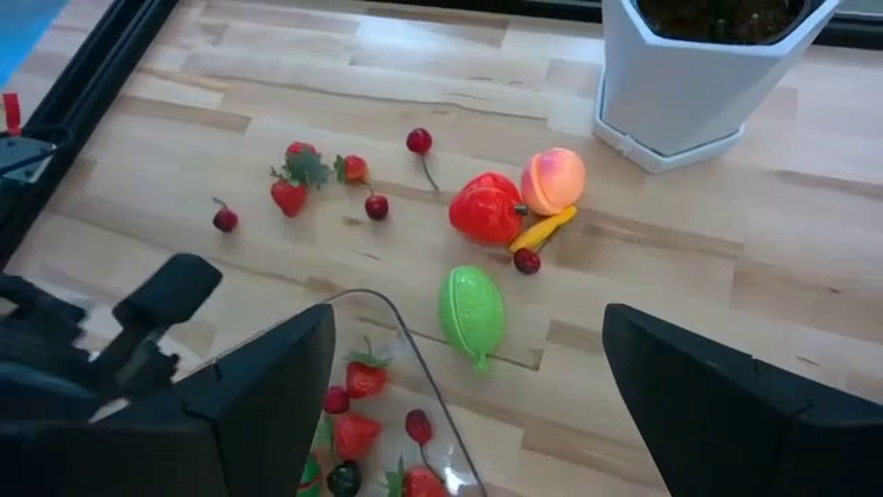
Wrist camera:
Fingers up or down in cam image for the white pot at (704, 83) - up
required lateral move for the white pot at (704, 83) - right
sideways alignment to the red fruit at (486, 207) - 3 centimeters to the right
tool tip to the peach at (552, 177) along axis - 27 centimeters
lateral correction for the peach at (552, 177) - right
fingertips → the green fruit at (472, 311) - 23 centimeters
